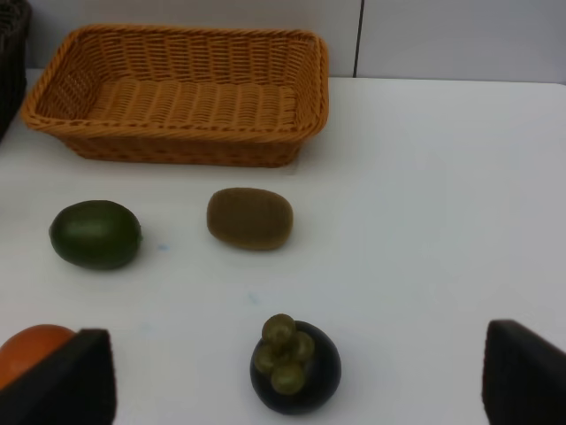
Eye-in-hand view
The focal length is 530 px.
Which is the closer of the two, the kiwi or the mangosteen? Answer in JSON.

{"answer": "mangosteen"}

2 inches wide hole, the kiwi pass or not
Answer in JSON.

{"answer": false}

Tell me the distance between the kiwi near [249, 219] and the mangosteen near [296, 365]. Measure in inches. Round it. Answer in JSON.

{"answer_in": 6}

